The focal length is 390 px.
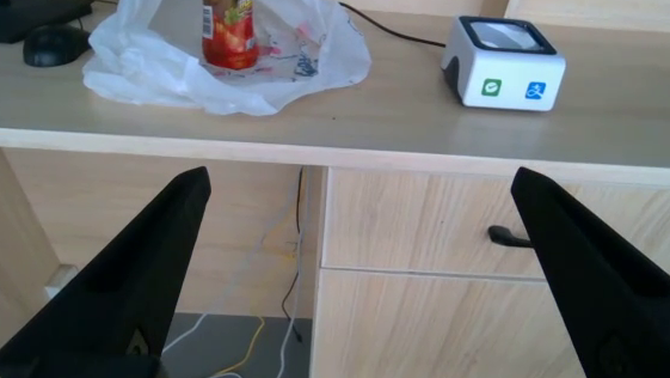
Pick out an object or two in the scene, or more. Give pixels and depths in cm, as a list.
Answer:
- bag (300, 55): 47.4 cm

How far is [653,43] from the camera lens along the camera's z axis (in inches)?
26.45

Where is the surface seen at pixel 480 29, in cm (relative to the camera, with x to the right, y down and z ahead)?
(15.6, -17.0, 42.1)

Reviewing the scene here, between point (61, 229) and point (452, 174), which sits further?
point (61, 229)

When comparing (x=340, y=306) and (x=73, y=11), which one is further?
(x=73, y=11)

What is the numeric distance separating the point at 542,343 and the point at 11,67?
2.305ft

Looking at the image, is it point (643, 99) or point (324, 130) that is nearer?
point (324, 130)

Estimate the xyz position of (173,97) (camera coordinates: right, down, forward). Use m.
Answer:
(-0.147, -0.082, 0.355)

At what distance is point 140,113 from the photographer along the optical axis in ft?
1.155

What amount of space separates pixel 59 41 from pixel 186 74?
0.243 m

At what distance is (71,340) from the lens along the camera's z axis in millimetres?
66

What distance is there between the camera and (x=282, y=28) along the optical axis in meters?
0.521

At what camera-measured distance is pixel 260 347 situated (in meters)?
1.136

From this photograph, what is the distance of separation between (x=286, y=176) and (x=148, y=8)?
51.4 centimetres

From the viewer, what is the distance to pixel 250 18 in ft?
1.402

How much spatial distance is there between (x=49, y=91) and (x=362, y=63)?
31.6 centimetres

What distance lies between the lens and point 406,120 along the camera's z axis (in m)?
0.373

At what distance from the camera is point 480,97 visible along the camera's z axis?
15.53 inches
